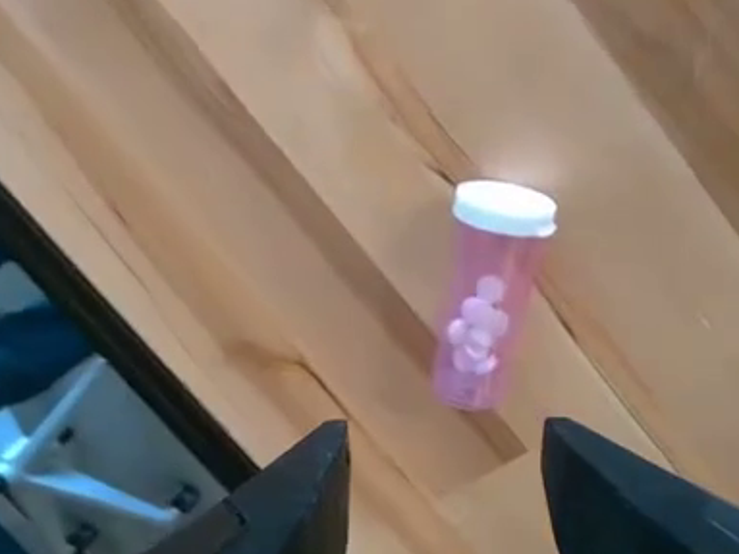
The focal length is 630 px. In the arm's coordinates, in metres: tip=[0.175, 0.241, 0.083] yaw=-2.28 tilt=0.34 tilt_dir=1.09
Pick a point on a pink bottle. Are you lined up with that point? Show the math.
Pink bottle: at (485, 319)
Going straight down, the gripper lands at: (532, 279)
Error right in the picture ≈ -0.013 m
Error up in the picture ≈ -0.014 m
Picture right, in the arm's axes = (cos(yaw), sin(yaw)) = (cos(-2.28), sin(-2.28)) = (-0.651, -0.759)
Picture up, in the arm's axes = (-sin(yaw), cos(yaw)) = (0.759, -0.651)
Move = error right × picture right + error up × picture up = -0.013 × (-0.651, -0.759) + (-0.014) × (0.759, -0.651) = (-0.002, 0.019) m
Target = tip + move = (0.175, 0.241) + (-0.002, 0.019) = (0.173, 0.260) m
Length of the move = √((-0.002)² + 0.019²) = 0.019 m
Lined up (within 0.02 m)? 0.019 < 0.02, so yes
